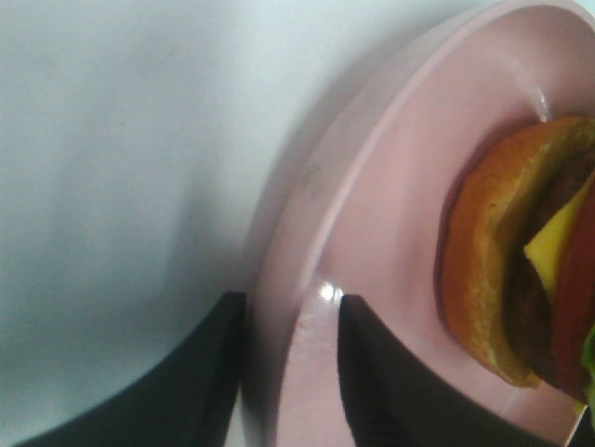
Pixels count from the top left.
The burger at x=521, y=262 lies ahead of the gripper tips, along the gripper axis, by 3.5cm.
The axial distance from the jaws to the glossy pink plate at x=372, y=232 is 3.3cm.
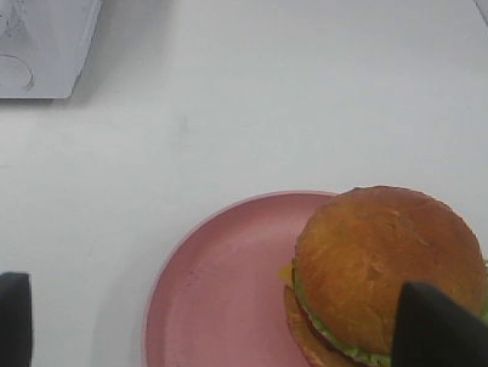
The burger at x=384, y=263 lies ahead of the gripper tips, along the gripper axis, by 16.0cm.
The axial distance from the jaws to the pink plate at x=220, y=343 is 20.7cm.
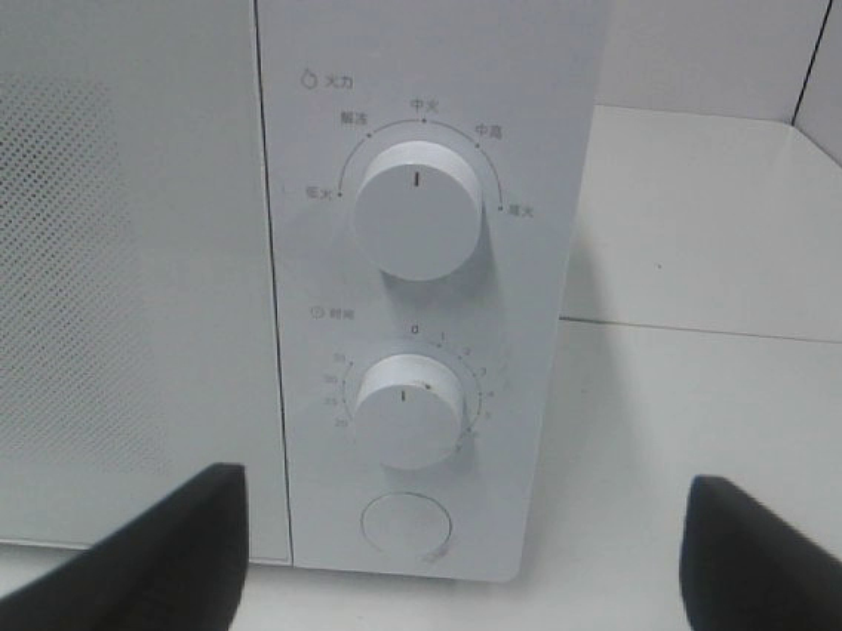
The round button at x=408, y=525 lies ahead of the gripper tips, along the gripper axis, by 14.3cm.
